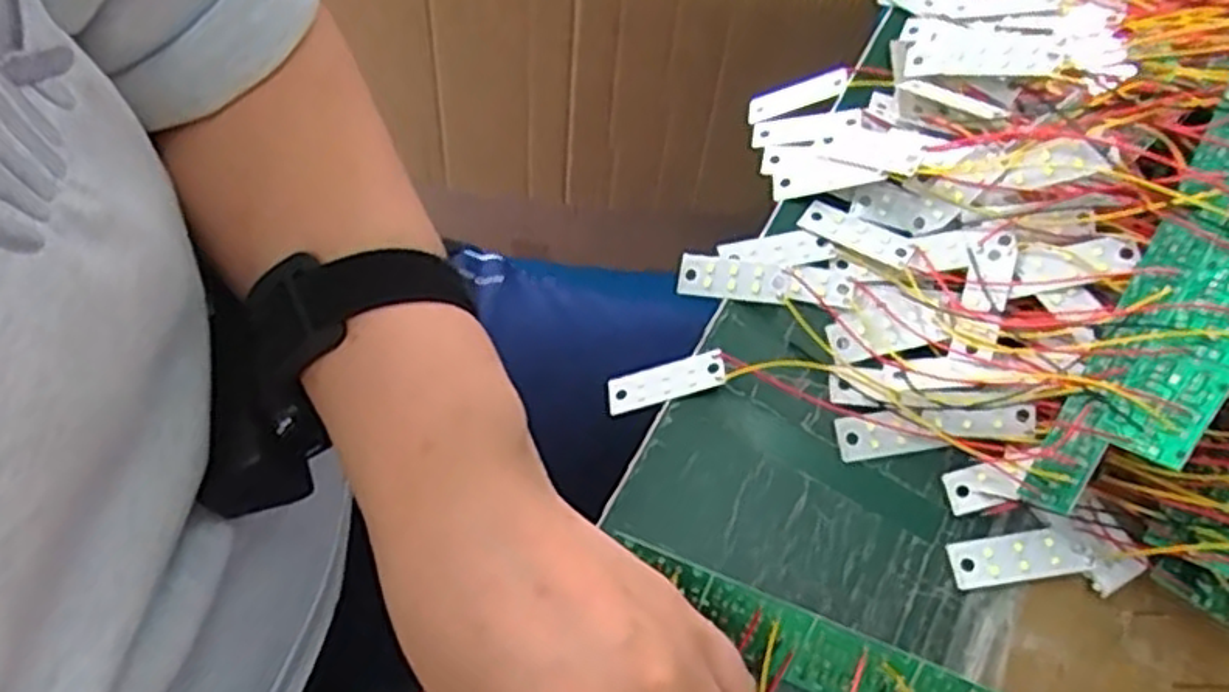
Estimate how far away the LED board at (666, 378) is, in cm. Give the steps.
Edge pixels: (607, 400), (725, 365)
Physical span: about 4.7 cm
Span in pixels = sqrt((725 - 607)^2 + (400 - 365)^2) = 123 px
Focal length: about 880 px
Distance from the camera = focal length * physical span / span in pixels = 880 * 4.7 / 123 = 33.6 cm
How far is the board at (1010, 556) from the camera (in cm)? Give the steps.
Edge pixels: (952, 574), (1086, 553)
Physical span: about 4.7 cm
Span in pixels = sqrt((1086 - 952)^2 + (574 - 553)^2) = 136 px
Distance from the camera = focal length * physical span / span in pixels = 880 * 4.7 / 136 = 30.4 cm
